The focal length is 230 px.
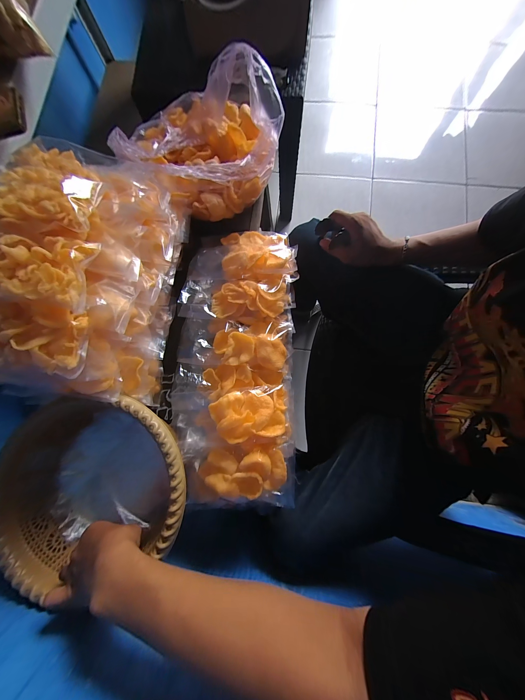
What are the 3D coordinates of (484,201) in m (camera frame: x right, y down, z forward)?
(0.985, -0.659, 0.998)

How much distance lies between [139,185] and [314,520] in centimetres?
57.2

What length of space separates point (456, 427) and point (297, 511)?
0.272 m

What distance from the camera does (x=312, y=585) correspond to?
0.365 m

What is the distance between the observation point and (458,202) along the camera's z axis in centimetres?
100.9

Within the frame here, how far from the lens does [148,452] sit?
404 millimetres

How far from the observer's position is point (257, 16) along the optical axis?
49.2 cm

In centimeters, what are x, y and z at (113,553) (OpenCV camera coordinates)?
(-15.8, 21.6, 23.8)

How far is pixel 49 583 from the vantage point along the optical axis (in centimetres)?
30.2

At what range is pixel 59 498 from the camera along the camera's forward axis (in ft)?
1.225

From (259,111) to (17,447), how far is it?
2.265 feet

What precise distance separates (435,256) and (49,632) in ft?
2.448

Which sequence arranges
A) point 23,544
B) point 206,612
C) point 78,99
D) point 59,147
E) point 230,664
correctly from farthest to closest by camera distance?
point 78,99, point 23,544, point 59,147, point 206,612, point 230,664

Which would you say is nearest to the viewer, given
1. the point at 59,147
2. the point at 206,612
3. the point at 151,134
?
the point at 206,612

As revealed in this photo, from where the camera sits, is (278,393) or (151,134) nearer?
(278,393)

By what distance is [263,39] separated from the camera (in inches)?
22.04

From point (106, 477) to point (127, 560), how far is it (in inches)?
8.36

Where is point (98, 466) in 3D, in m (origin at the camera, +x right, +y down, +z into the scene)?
(-0.289, 0.206, 0.397)

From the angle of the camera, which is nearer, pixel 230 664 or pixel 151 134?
pixel 230 664

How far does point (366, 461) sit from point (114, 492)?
0.441 meters

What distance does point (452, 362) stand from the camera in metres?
0.345

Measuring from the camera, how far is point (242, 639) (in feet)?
0.576

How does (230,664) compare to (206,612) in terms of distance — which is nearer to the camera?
(230,664)
